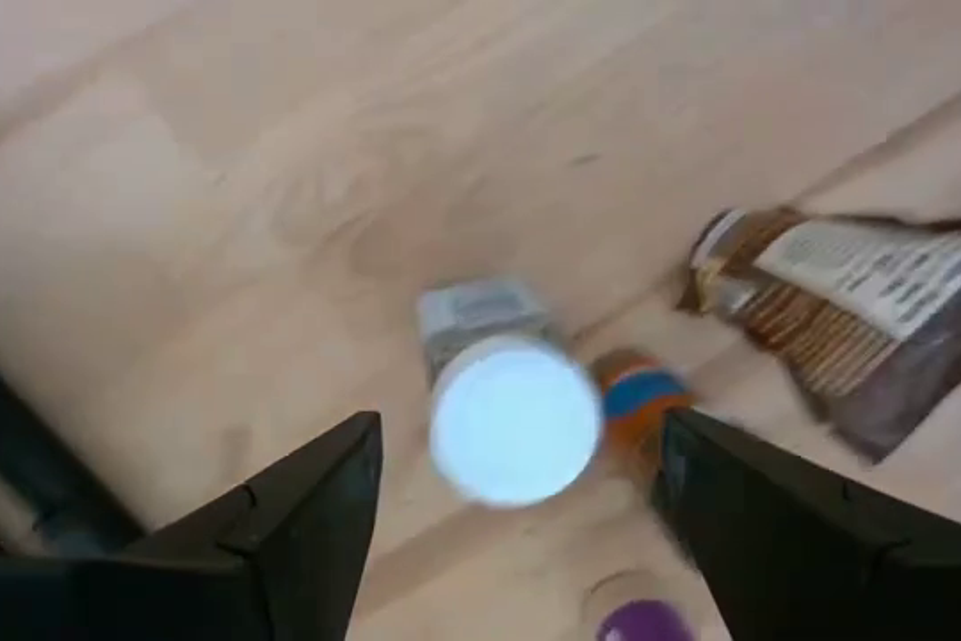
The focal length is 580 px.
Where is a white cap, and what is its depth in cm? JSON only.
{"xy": [516, 403], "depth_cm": 14.9}
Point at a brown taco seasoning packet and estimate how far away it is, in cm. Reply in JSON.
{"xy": [880, 300], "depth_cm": 16.8}
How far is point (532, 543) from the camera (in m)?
0.29
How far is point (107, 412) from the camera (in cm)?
25.3
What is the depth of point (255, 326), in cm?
24.6
